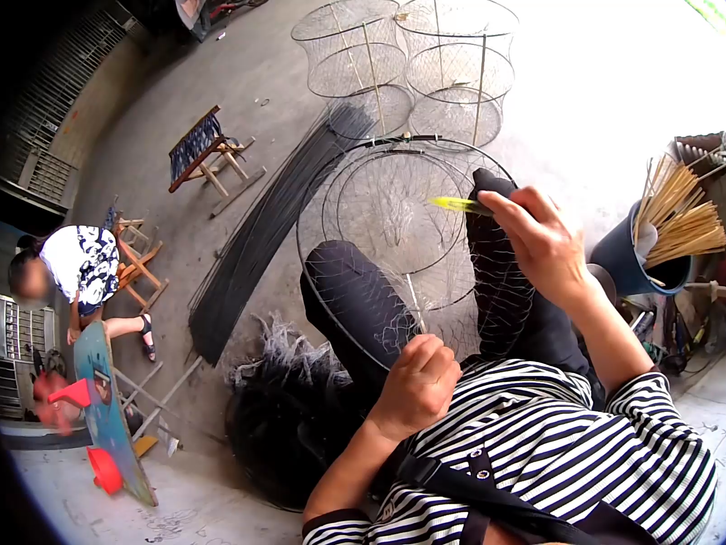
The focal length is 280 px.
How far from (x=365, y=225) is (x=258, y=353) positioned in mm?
571

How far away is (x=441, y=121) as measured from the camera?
2.798 feet

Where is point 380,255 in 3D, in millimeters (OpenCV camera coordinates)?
(51, -48, 800)

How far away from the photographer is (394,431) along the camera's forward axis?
11.31 inches

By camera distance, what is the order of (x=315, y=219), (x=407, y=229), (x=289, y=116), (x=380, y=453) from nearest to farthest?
(x=380, y=453) < (x=407, y=229) < (x=315, y=219) < (x=289, y=116)

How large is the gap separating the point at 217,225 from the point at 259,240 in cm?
28.4

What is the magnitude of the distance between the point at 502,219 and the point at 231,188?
110.7 cm

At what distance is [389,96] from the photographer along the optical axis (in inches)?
37.30

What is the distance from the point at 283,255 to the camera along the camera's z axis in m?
0.95

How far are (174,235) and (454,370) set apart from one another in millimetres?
1391

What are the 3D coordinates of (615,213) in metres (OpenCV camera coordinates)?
(0.842, -0.202, 0.637)

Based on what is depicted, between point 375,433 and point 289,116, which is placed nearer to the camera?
point 375,433

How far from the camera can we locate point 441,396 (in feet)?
0.89

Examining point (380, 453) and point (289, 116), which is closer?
point (380, 453)

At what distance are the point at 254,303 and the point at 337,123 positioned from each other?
72.2 centimetres

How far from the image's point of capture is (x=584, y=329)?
0.23 meters

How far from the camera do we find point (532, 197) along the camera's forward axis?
0.21 metres

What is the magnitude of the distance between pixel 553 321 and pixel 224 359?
1.02 metres

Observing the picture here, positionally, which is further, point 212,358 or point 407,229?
point 212,358

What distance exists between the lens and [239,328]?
922 mm

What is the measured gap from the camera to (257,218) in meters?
0.98

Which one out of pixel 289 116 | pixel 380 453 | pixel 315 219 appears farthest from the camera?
pixel 289 116

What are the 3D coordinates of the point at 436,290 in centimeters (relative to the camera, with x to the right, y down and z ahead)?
(19.3, 4.9, 72.5)
